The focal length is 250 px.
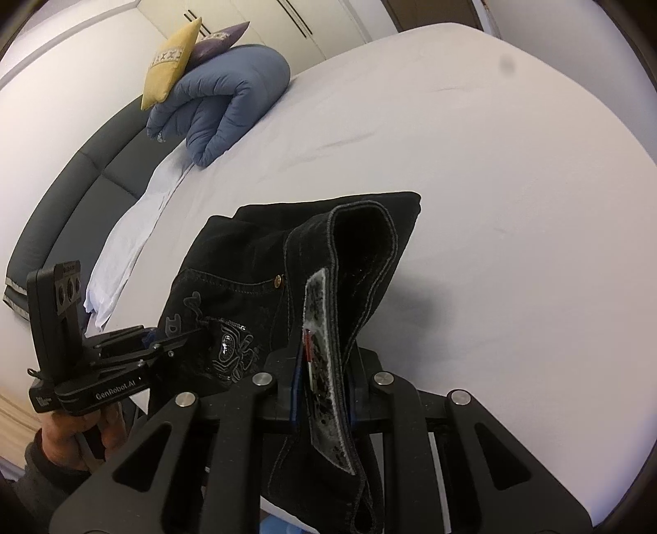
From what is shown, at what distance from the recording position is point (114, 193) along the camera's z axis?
1243mm

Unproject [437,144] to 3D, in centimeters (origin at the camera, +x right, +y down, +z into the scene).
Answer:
(15.4, -17.4, 28.8)

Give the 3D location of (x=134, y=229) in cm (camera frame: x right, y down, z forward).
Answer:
(-95.7, -22.2, 100.3)

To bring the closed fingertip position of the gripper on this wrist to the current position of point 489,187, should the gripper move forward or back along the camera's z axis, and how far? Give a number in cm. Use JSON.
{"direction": "forward", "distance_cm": 8.5}

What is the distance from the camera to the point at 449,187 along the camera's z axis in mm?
244

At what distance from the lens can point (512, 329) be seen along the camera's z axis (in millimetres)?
146

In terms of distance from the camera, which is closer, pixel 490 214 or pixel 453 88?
pixel 490 214

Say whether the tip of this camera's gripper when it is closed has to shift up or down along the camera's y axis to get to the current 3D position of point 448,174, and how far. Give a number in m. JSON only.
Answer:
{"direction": "up", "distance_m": 0.152}

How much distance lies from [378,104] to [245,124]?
2.127 feet

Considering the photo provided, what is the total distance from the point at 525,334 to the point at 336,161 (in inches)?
14.38

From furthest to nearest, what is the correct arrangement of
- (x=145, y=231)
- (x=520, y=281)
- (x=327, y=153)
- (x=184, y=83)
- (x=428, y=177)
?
(x=145, y=231)
(x=184, y=83)
(x=327, y=153)
(x=428, y=177)
(x=520, y=281)

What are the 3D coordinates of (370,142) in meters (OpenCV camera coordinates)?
(0.076, -0.213, 0.370)

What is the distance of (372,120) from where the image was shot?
1.344ft

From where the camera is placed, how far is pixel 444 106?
32.4 centimetres

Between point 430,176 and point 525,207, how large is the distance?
12.2cm

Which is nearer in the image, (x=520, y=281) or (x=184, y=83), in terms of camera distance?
(x=520, y=281)

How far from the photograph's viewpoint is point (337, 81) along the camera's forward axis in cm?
70.3

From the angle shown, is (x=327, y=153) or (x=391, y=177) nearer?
(x=391, y=177)

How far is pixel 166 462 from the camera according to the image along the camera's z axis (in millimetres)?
39

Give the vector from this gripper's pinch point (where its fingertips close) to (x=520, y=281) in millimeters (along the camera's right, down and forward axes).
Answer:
(156, -29, 28)

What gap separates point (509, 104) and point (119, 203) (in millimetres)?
2011

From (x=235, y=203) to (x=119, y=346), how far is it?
42.4 cm

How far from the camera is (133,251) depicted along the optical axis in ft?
3.06

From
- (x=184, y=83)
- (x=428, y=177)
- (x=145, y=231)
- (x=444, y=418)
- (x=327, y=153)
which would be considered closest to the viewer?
(x=444, y=418)

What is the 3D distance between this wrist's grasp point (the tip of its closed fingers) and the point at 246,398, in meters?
0.07

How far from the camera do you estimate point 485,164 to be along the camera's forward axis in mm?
230

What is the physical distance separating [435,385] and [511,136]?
12.22 inches
